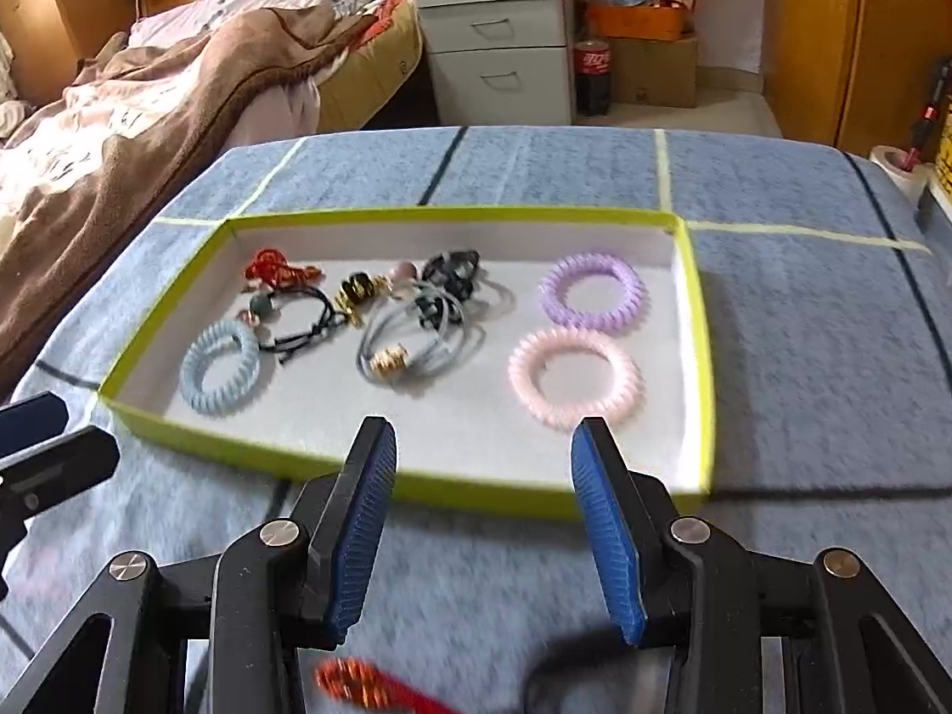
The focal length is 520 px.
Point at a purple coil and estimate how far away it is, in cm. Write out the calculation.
Location: (617, 319)
Edge pixels: (541, 282), (644, 300)
Size in the image = √((644 − 541)² + (300 − 282)²) = 105 px
Actual size ≈ 5.2 cm
Depth = focal length × actual size ÷ size in the image = 520 × 5.2 ÷ 105 = 25.8 cm
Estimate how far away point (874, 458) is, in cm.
16.7
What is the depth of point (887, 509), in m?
0.15
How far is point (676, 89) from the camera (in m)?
1.43
